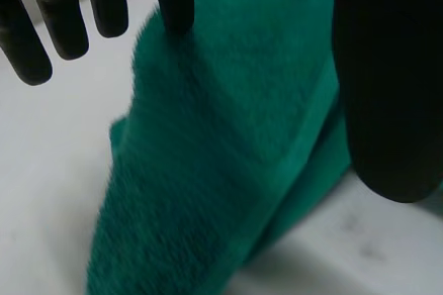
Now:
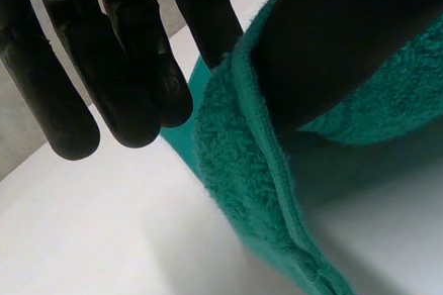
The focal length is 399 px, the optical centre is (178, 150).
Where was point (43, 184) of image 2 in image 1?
out of view
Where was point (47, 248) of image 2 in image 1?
out of view
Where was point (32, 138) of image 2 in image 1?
out of view
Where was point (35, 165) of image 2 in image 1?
out of view
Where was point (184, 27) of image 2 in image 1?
out of view
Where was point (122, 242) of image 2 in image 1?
out of view
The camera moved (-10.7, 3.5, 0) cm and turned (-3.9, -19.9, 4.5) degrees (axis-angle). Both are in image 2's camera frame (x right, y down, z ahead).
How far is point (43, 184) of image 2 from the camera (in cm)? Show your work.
Same point in image 1: out of view, so can't triangulate
Estimated depth ~ 56.1 cm
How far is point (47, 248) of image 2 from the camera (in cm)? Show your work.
Same point in image 1: out of view, so can't triangulate
Estimated depth ~ 41.1 cm
